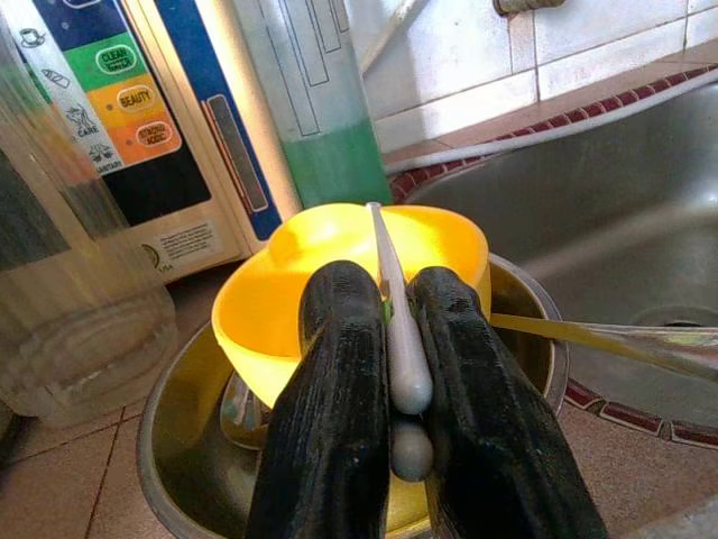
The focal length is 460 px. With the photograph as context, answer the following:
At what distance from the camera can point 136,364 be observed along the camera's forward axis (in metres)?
0.239

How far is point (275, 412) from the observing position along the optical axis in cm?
6.4

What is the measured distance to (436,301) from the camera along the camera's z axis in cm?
8.4

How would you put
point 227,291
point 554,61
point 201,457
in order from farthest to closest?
1. point 554,61
2. point 227,291
3. point 201,457

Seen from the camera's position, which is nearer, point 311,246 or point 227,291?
point 227,291

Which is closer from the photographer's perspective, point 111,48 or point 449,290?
point 449,290

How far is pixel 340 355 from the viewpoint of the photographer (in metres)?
0.068

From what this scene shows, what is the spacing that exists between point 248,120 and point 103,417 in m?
0.172

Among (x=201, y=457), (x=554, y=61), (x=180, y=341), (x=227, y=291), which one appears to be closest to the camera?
(x=201, y=457)

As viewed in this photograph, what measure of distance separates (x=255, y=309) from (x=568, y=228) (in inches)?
15.04

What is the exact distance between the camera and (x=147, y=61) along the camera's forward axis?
0.747 ft

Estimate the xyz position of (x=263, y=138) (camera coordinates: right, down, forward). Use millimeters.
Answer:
(-59, -74, 261)

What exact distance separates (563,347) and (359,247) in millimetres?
105

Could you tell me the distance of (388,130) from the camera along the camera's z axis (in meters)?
0.464

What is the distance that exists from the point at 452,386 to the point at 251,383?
10.7 centimetres

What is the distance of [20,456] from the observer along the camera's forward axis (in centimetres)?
21.5

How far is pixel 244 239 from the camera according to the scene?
0.928 feet

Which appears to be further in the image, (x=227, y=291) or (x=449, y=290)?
(x=227, y=291)

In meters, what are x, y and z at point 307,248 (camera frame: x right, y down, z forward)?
(-0.028, -0.009, 0.226)

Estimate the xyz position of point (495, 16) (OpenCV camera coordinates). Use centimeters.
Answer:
(12.9, -24.9, 44.9)

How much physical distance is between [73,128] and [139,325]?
4.30 inches

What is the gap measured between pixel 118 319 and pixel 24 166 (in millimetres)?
92

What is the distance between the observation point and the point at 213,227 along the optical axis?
0.274 metres
